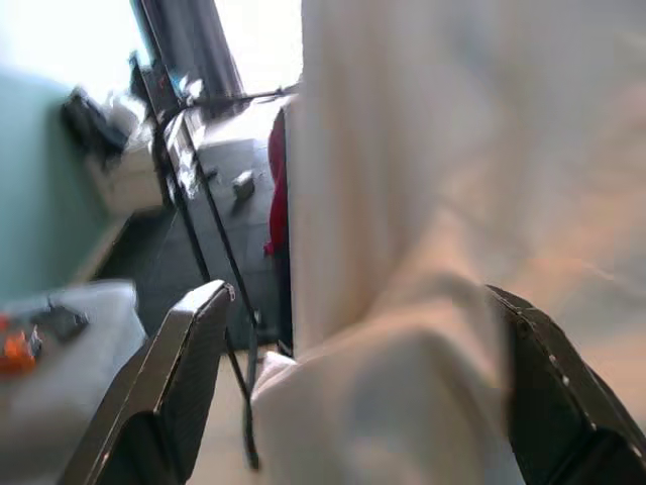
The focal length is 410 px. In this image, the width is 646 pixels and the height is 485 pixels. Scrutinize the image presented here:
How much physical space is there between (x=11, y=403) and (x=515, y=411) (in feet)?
3.565

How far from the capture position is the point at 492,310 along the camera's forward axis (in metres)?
0.087

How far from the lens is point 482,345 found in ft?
0.282

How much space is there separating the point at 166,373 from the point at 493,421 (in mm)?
67

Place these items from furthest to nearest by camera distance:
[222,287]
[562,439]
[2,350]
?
[2,350], [222,287], [562,439]

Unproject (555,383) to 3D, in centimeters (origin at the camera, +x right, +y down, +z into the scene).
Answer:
(4.2, 2.6, 7.4)

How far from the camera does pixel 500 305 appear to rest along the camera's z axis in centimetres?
8.8

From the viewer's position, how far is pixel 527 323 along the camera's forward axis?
0.082m

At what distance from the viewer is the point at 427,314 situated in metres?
0.088

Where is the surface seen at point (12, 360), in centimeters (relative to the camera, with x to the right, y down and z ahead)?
(-69.5, 26.2, 90.5)

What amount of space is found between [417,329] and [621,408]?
0.037 m

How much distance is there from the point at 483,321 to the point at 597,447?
0.093 feet

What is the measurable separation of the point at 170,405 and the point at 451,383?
56 mm

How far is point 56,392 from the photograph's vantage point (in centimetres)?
86.6

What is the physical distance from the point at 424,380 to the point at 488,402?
1.4 cm

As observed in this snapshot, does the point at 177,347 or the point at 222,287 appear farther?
the point at 222,287

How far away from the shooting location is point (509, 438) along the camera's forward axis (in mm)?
84

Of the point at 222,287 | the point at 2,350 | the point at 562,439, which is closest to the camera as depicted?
the point at 562,439

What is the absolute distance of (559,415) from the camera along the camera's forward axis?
7.3cm

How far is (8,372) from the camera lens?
90.1 centimetres

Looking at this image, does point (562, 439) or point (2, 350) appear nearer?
point (562, 439)

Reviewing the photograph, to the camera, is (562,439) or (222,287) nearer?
(562,439)

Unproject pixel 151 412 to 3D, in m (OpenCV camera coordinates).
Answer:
(-0.028, 0.028, 0.066)
